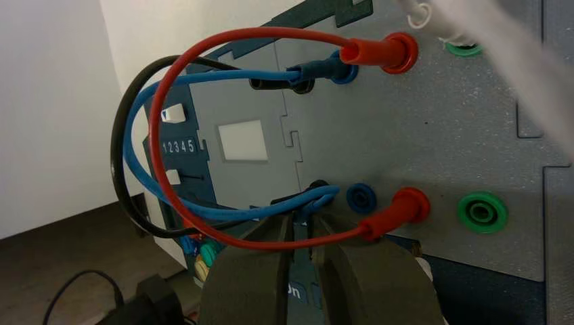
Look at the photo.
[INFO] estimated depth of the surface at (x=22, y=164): 53cm
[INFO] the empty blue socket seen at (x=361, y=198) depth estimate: 13cm
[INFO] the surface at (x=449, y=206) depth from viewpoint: 10cm
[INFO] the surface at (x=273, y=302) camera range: 7cm
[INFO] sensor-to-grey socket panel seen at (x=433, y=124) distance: 10cm
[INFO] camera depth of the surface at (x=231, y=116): 19cm
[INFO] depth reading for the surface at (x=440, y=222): 11cm
